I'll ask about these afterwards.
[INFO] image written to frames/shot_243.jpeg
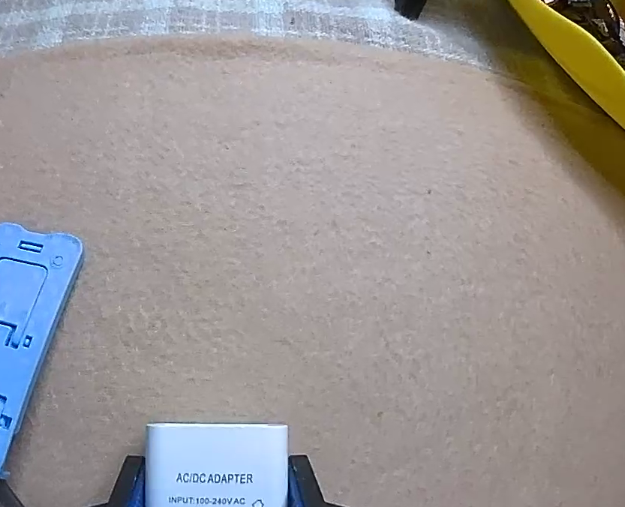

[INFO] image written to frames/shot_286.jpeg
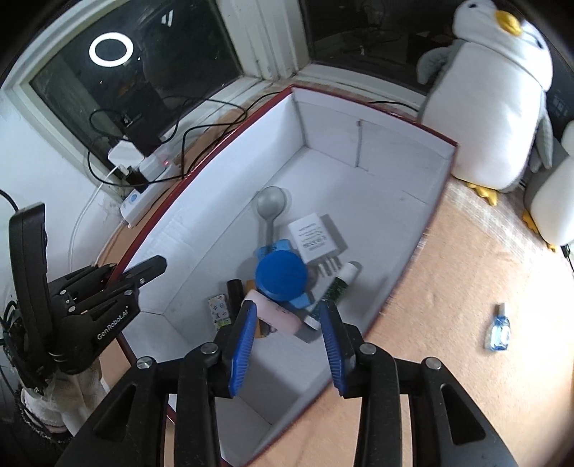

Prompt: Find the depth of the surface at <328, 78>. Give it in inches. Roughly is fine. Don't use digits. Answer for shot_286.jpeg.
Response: fourteen inches

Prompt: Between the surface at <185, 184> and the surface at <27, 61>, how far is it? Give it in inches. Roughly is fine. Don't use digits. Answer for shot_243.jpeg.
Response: four inches

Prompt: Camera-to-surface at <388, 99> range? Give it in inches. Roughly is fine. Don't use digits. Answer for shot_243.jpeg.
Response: seven inches

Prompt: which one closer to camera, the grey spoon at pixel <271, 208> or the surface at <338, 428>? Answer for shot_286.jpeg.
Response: the surface at <338, 428>

